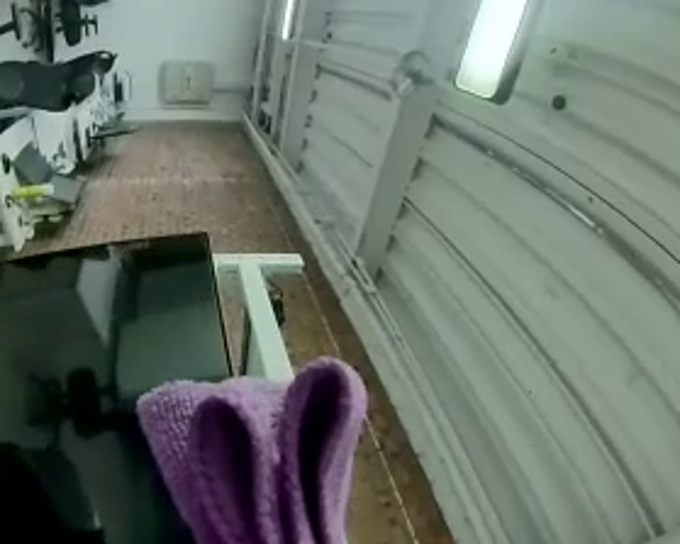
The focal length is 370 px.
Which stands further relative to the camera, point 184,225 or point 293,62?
point 293,62

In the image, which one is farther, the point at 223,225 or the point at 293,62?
the point at 293,62

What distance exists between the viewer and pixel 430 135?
2.002 m

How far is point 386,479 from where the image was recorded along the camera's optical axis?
3.971 ft

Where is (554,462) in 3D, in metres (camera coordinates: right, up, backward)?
(0.811, -0.632, -1.136)

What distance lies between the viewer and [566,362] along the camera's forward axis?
1.188 metres

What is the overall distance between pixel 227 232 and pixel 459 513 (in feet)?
6.953

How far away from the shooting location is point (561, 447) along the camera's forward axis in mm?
1124

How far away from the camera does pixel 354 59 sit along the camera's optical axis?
281.4 cm

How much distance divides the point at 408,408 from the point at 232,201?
2.141 meters

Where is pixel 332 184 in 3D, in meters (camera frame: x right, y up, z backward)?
(-0.054, 0.723, -3.151)

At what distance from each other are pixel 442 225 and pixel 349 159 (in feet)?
4.093

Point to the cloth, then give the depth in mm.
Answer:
(271, 491), 69 mm

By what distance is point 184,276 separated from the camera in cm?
21.2

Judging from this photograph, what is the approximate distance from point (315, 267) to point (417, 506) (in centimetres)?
153.2

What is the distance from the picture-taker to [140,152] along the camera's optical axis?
138.82 inches

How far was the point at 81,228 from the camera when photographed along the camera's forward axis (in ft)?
7.176

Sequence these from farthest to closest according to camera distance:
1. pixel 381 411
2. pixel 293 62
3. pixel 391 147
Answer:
pixel 293 62
pixel 391 147
pixel 381 411
